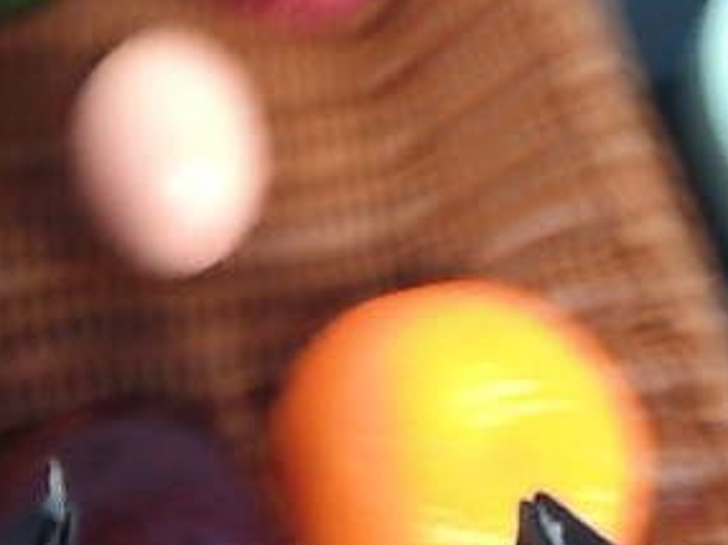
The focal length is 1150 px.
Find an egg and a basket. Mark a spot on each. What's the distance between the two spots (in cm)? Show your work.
Egg: pixel (169, 136), depth ≈ 26.5 cm
Basket: pixel (464, 131), depth ≈ 31.2 cm
Gap across the image ≈ 7.4 cm
Depth gap = 31.2 − 26.5 = 4.7 cm
Straight-line distance = √(gap across the image² + depth gap²) = √(7.4² + 4.7²) = 8.8 cm
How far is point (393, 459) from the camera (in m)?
0.23
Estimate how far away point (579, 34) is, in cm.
29.0
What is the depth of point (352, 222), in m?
0.31
